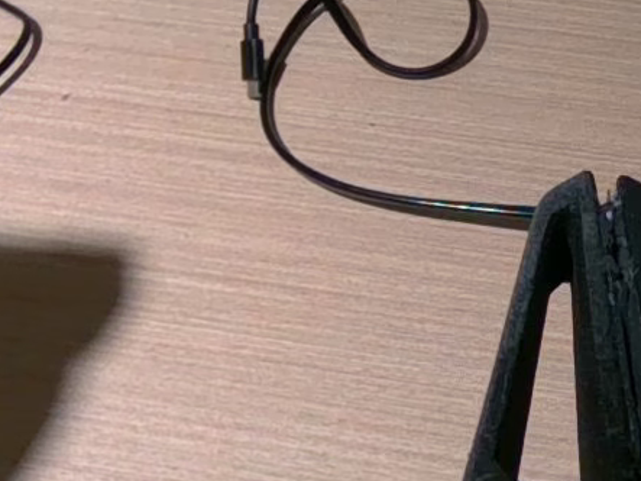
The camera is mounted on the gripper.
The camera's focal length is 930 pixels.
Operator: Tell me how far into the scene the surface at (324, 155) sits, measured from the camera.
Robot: About 34 cm.
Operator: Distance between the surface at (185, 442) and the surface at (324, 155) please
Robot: About 11 cm.
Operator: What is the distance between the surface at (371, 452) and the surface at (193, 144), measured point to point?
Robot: About 14 cm.
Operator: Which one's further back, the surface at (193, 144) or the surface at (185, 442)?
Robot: The surface at (193, 144).
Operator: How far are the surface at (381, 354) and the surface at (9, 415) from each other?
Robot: About 11 cm.
